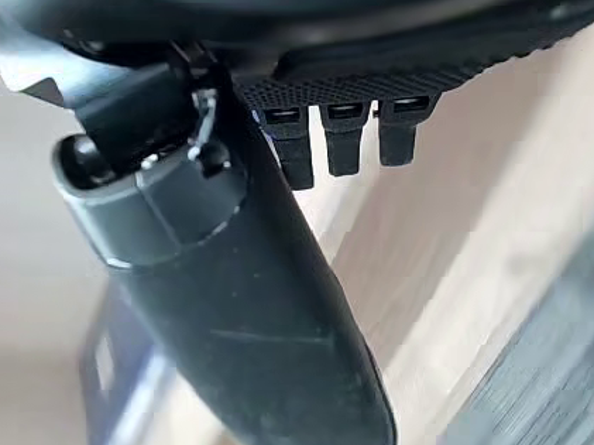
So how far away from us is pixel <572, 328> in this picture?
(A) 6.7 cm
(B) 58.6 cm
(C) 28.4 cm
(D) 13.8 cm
(B) 58.6 cm

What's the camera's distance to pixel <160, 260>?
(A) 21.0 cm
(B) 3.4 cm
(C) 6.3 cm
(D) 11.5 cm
(C) 6.3 cm

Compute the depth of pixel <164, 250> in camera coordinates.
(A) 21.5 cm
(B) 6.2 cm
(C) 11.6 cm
(B) 6.2 cm

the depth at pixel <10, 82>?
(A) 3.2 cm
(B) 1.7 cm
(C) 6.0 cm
(C) 6.0 cm

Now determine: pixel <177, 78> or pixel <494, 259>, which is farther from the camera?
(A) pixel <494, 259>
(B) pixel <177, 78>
(A) pixel <494, 259>

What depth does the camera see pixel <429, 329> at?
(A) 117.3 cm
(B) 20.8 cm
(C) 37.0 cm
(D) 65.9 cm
(D) 65.9 cm

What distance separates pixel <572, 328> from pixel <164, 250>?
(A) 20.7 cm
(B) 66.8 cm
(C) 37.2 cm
(B) 66.8 cm

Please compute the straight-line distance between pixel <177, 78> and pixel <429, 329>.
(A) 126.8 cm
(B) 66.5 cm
(B) 66.5 cm

